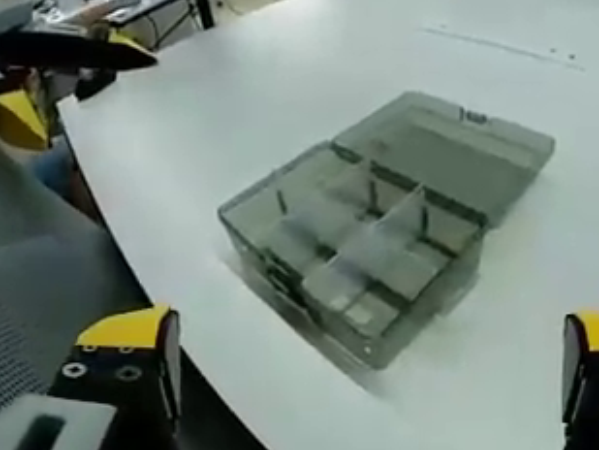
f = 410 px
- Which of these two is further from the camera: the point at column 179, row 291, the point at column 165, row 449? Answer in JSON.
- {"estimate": "point at column 179, row 291"}
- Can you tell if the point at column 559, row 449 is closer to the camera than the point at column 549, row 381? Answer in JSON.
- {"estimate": true}
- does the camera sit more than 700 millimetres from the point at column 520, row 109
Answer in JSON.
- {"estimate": false}
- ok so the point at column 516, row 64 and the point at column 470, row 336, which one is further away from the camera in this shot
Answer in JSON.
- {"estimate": "point at column 516, row 64"}
